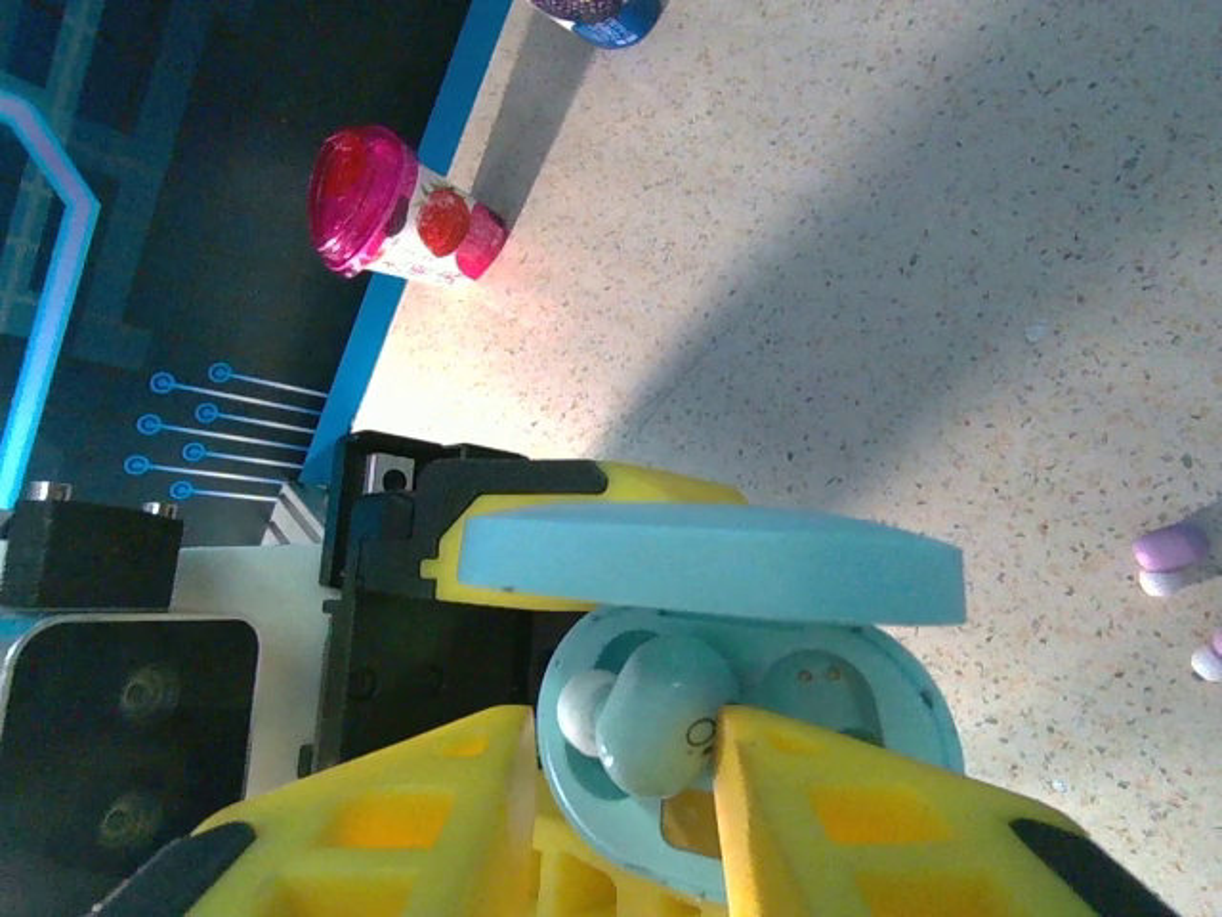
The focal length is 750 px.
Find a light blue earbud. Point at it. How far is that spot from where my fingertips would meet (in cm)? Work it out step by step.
Where the fingertips would meet: at (624, 744), depth ≈ 9.3 cm
Light blue earbud: at (659, 717), depth ≈ 9.0 cm
Forward = object depth − fingertip depth = 9.0 − 9.3 = -0.3 cm
Right of the fingertips ≈ 0.4 cm
Down from the fingertips ≈ -0.4 cm
Total distance = √(forward² + right² + down²) = √((-0.3)² + 0.4² + (-0.4)²) = 0.6 cm
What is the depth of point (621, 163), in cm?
46.8
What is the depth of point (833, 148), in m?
0.37
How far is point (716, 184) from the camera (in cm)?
41.7
